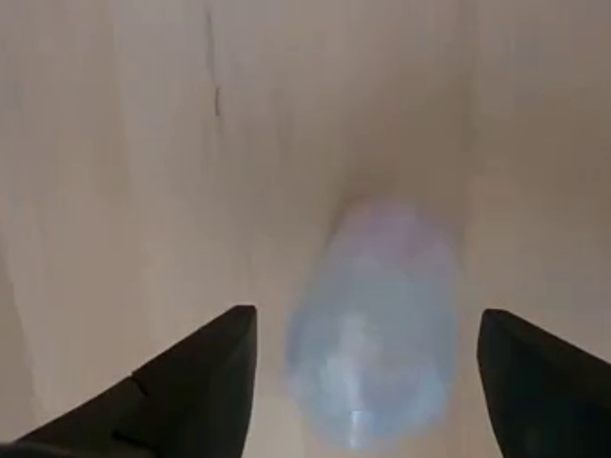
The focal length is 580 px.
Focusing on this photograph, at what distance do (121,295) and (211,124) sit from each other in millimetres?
62

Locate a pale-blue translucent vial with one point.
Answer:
(365,340)

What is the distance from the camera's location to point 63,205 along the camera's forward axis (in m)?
0.176

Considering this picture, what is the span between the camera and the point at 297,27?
0.147m

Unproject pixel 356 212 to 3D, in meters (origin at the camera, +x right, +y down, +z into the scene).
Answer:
(0.014, -0.004, 0.158)

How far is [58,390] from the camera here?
197mm

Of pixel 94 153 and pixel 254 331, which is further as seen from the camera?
pixel 94 153

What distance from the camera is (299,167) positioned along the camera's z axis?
0.157 m

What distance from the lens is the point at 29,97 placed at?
0.168 metres

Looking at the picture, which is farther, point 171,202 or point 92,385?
point 92,385

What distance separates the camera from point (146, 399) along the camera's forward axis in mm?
70

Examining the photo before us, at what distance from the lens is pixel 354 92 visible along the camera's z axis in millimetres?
149

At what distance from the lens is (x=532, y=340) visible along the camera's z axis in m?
0.088

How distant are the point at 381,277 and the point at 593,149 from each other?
0.203 ft

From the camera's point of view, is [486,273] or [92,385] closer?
[486,273]

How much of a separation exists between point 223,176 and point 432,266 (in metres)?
0.062

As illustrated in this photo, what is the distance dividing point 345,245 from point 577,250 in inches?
2.38

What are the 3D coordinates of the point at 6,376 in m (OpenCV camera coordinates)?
(-0.103, 0.051, 0.200)
